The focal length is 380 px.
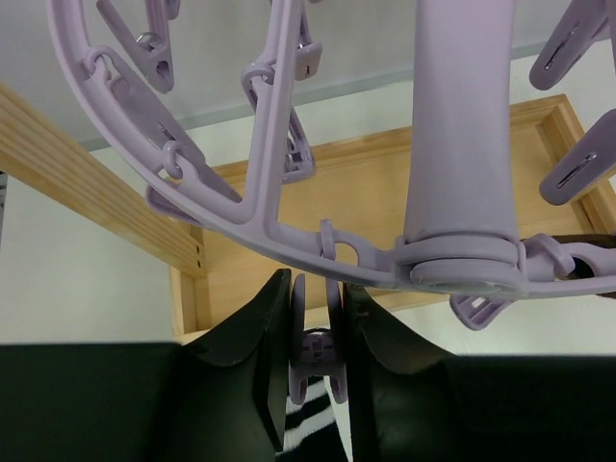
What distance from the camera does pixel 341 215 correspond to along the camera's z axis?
53.4 centimetres

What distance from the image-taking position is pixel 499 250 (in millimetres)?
88

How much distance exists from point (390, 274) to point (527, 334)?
1.497 feet

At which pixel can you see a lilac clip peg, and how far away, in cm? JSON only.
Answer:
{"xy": [318, 338], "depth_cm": 11.6}

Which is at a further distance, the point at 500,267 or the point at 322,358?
the point at 322,358

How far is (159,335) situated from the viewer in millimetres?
507

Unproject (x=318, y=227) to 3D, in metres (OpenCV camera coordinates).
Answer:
(0.007, -0.006, 0.531)

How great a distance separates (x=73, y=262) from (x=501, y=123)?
0.618 m

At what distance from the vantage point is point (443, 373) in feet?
0.109

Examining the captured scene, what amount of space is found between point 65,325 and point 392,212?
486 mm

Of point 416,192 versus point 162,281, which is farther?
point 162,281

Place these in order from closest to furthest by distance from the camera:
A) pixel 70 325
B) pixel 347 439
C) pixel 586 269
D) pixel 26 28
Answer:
pixel 347 439 → pixel 586 269 → pixel 26 28 → pixel 70 325

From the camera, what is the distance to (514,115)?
53.9 cm

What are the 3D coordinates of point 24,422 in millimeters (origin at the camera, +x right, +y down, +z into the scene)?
(-24, 16, 31)

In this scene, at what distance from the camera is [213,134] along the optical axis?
23.98 inches

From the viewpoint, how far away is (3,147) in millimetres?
211

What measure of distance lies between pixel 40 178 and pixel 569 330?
1.841 ft

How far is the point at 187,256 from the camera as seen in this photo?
0.467m
